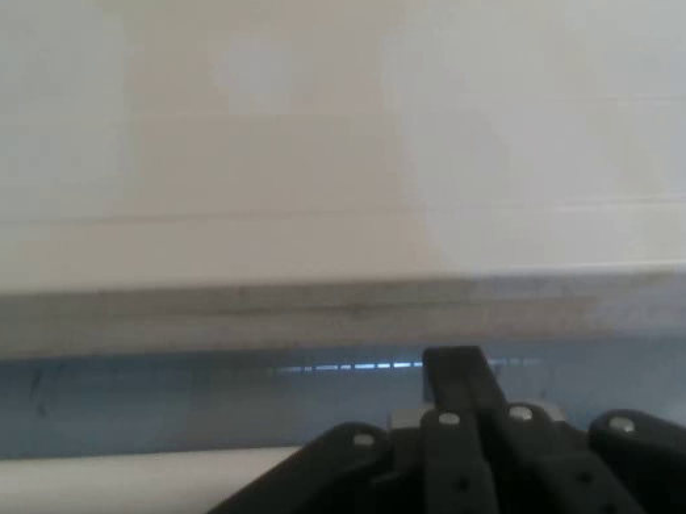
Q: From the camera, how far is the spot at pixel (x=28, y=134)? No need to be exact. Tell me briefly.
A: Relative to the camera, the spot at pixel (x=28, y=134) sits at a depth of 22 cm.
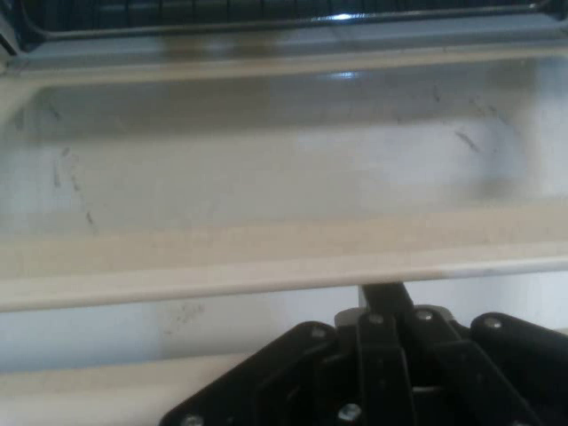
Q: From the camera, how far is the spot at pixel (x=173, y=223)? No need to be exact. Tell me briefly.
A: Relative to the camera, the spot at pixel (x=173, y=223) sits at a depth of 37 cm.
